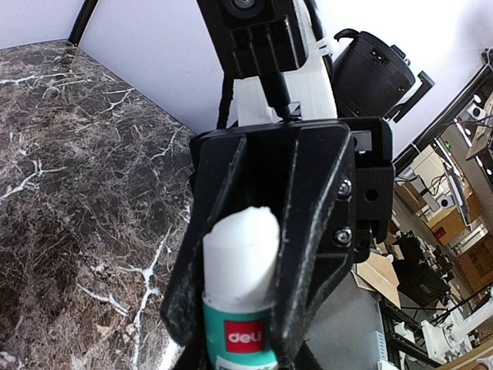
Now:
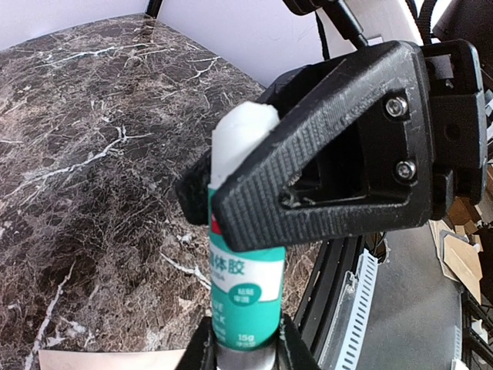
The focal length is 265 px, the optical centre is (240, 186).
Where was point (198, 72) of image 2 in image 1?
[111, 104]
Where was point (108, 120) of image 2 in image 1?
[25, 153]
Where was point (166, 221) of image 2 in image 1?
[80, 253]
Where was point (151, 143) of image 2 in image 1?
[64, 177]
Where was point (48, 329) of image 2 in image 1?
out of view
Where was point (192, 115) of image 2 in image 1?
[104, 148]
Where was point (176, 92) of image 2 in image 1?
[89, 125]
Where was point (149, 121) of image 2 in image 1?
[63, 155]
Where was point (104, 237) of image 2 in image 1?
[24, 270]
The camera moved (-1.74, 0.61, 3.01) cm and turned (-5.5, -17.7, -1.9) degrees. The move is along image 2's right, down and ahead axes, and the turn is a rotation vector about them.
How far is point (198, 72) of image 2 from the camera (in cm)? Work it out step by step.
In image 1: (111, 104)
Lens distortion: too large to triangulate
Estimated depth ≈ 53.7 cm
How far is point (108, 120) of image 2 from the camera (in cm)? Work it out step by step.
In image 1: (25, 153)
Lens distortion: too large to triangulate
Estimated depth ≈ 35.5 cm
